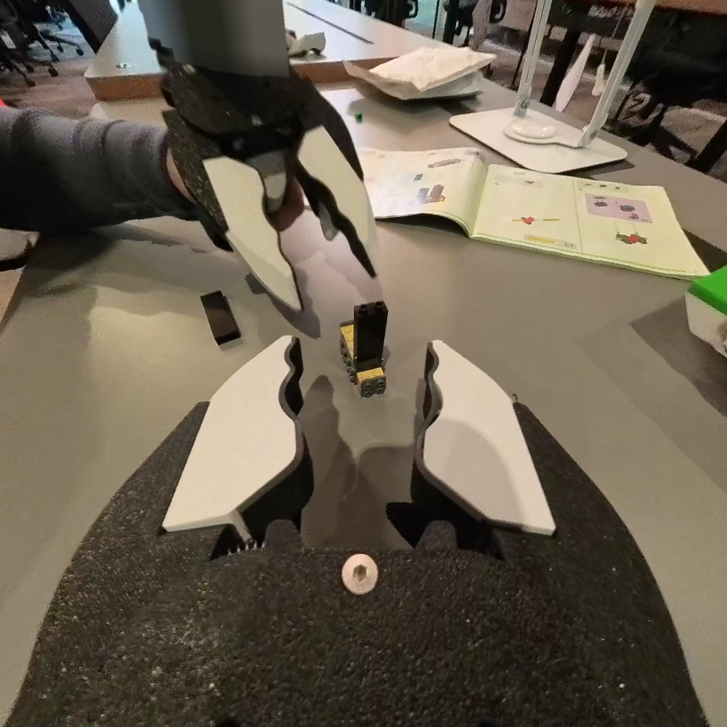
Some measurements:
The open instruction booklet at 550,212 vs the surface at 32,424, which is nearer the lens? surface at 32,424
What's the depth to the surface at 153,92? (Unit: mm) 552
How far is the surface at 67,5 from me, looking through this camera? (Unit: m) 0.690
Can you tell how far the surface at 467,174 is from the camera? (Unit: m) 0.344
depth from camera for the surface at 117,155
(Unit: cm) 22.4
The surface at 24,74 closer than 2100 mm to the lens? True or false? False
